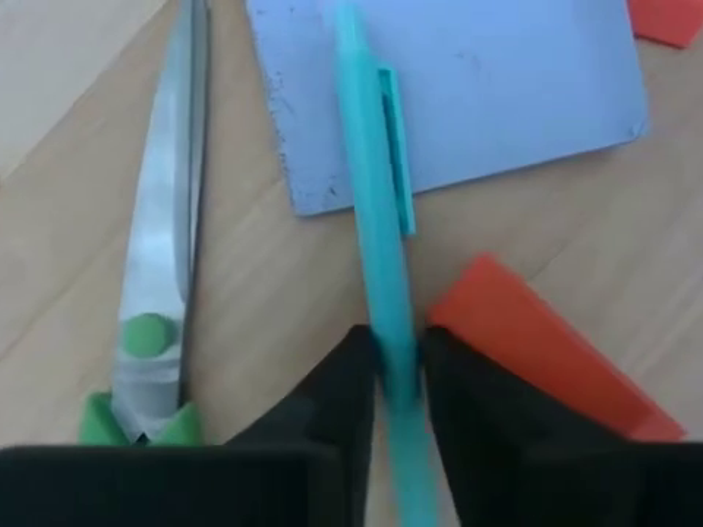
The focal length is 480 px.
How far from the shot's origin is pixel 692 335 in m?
0.097

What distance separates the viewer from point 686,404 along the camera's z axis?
0.320ft

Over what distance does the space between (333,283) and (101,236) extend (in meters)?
0.050

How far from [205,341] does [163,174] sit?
3.6 centimetres

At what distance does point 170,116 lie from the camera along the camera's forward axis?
9.8 cm

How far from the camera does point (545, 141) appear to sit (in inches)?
3.61

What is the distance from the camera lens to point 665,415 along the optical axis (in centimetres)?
9.3

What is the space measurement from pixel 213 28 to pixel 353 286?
0.061 m

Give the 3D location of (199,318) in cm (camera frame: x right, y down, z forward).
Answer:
(-3.2, 1.2, 10.1)

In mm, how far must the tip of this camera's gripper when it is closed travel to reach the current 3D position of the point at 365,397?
32

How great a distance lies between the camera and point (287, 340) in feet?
0.330

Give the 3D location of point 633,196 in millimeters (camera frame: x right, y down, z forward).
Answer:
(58, -14, 97)

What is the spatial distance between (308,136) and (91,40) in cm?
5.1

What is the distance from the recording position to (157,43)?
10.0 cm

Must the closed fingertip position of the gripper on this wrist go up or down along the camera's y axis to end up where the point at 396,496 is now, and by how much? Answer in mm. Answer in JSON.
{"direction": "down", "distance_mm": 29}

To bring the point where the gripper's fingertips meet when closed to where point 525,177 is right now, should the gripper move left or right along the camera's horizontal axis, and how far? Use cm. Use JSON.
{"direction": "right", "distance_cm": 2.4}

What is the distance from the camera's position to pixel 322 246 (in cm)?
10.0

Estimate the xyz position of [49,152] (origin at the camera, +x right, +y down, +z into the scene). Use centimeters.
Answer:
(-6.5, -2.4, 10.1)

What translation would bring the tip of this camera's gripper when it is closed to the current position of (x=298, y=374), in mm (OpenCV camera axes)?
(-23, 3, -8)

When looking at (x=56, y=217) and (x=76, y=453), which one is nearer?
(x=76, y=453)

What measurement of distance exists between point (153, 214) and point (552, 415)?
0.083 meters

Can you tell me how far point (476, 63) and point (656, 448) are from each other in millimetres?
78

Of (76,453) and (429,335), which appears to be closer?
(76,453)

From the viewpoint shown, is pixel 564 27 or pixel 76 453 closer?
pixel 76 453

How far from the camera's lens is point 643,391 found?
97 mm
